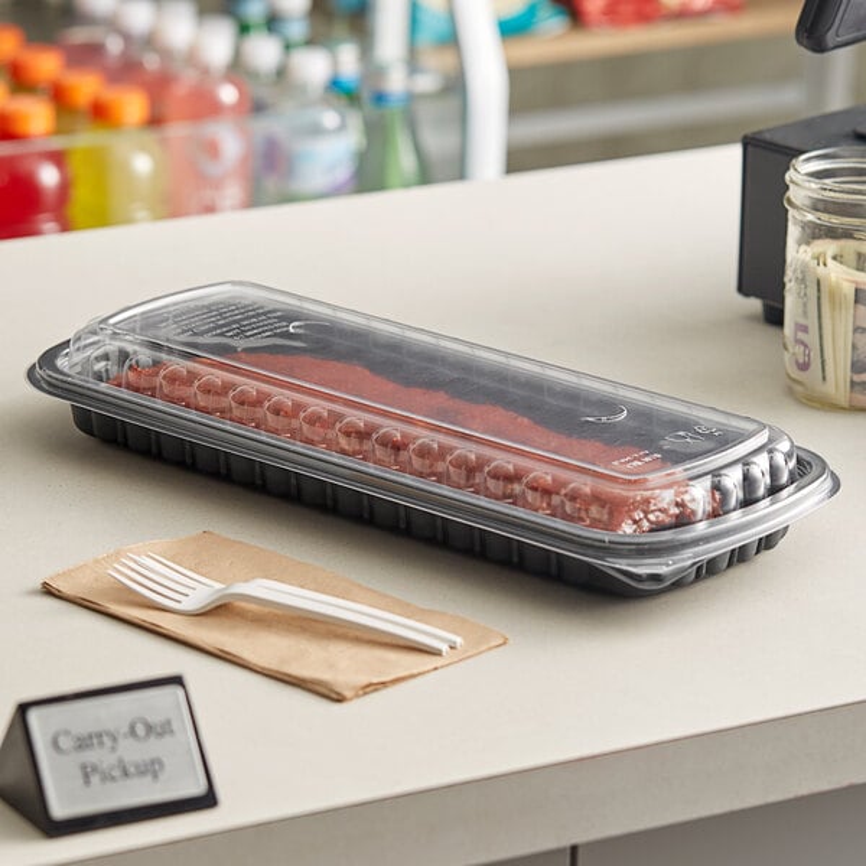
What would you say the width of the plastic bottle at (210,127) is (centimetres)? Approximately 7.5 centimetres.
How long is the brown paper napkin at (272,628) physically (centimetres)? 20.0 centimetres end to end.
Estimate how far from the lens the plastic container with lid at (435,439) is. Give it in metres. The camera is 1.289 metres from the plastic container with lid at (435,439).
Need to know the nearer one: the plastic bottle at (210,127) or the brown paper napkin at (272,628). the brown paper napkin
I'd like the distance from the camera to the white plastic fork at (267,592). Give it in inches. Its depth is about 47.6 inches.
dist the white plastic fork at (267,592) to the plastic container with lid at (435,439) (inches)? Around 5.0 inches.
